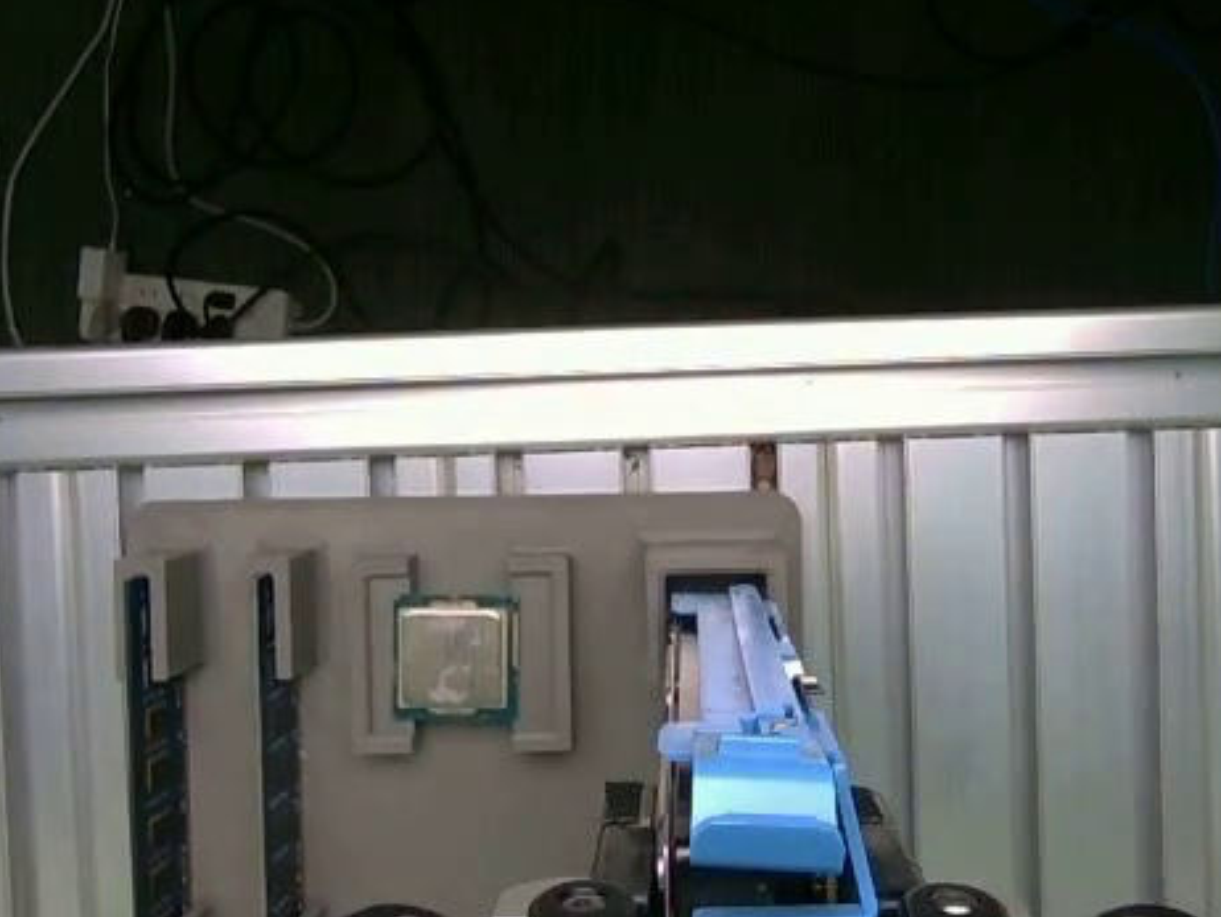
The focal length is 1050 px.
To make the processor chip located at column 455, row 659's bounding box enclose the disk located at column 736, row 664 as well, do you extend it on the right or left side? Right
Is `depth(the disk located at column 736, row 664) - depth(the processor chip located at column 455, row 659)` negative or positive? Negative
Suppose the disk located at column 736, row 664 and the processor chip located at column 455, row 659 trade spots. Would the disk located at column 736, row 664 then be the one farther left in the image? Yes
